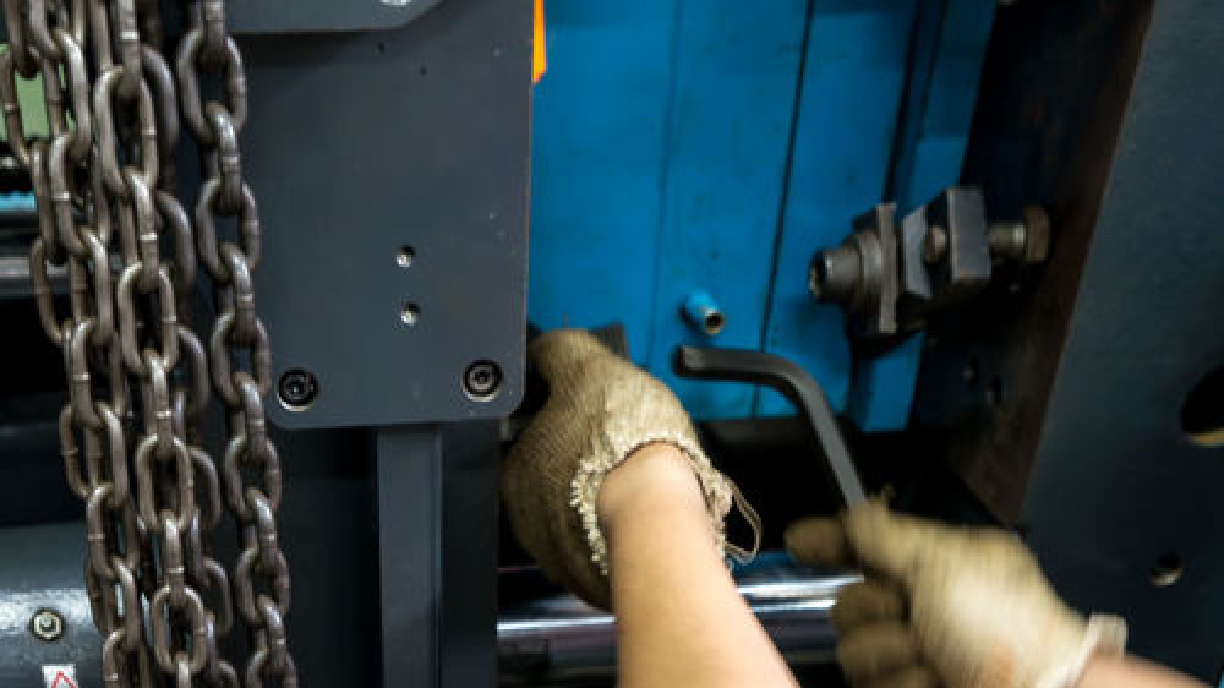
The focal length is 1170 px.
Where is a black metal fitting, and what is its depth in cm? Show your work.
Pixel: (921, 263)
Opposite edges: (813, 297), (1046, 219)
Apparent size = sqrt((1046 - 813)^2 + (297 - 219)^2) = 246 px
Physical size ≈ 18.1 cm
Depth = focal length * physical size / apparent size = 1170 * 18.1 / 246 = 86.1 cm
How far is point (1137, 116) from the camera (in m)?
0.74
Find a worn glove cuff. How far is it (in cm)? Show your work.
Pixel: (615, 459)
Opposite edges: (571, 495), (728, 481)
Apparent size = sqrt((728 - 571)^2 + (495 - 481)^2) = 158 px
Physical size ≈ 9.5 cm
Depth = focal length * physical size / apparent size = 1170 * 9.5 / 158 = 70.3 cm
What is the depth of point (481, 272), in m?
0.56
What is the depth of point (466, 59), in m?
0.53
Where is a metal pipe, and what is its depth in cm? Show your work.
Pixel: (593, 632)
Opposite edges: (498, 650), (860, 579)
Apparent size = sqrt((860 - 498)^2 + (650 - 579)^2) = 369 px
Physical size ≈ 26.7 cm
Depth = focal length * physical size / apparent size = 1170 * 26.7 / 369 = 84.7 cm
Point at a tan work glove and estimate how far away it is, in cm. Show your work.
Pixel: (588, 451)
Opposite edges: (564, 583), (613, 353)
Apparent size = sqrt((613 - 564)^2 + (583 - 353)^2) = 235 px
Physical size ≈ 15.0 cm
Depth = focal length * physical size / apparent size = 1170 * 15.0 / 235 = 74.7 cm
